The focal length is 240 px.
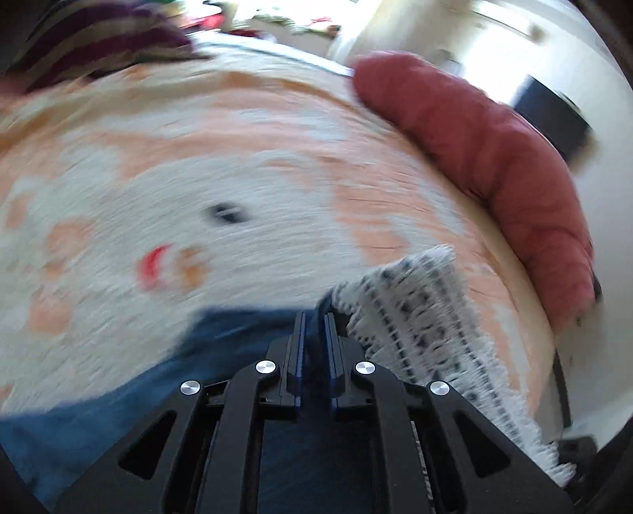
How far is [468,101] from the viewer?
423 millimetres

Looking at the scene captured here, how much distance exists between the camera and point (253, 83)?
1.285 feet

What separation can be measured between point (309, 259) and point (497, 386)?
0.170 meters

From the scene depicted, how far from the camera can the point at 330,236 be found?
239 mm

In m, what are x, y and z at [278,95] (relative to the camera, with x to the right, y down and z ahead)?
(-0.074, -0.341, 0.416)

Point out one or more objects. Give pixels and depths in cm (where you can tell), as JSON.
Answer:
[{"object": "white lace hem", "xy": [427, 316]}, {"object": "long red bolster", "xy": [494, 157], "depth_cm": 43.7}]

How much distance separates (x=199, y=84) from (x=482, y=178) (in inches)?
26.44

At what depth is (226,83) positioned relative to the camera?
0.351 meters

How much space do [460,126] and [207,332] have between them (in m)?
0.657

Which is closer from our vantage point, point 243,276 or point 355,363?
point 355,363

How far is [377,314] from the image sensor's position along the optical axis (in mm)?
109

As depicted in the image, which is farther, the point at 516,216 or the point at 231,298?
the point at 516,216

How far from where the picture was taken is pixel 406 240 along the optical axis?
0.949ft

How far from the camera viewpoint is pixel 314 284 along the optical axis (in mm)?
196

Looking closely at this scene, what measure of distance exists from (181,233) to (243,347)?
106 mm

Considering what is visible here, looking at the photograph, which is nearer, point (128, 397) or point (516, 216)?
point (128, 397)

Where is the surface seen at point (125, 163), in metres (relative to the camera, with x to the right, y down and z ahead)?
(-0.200, -0.103, 0.184)

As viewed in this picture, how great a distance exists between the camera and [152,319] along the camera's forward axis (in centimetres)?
12.6
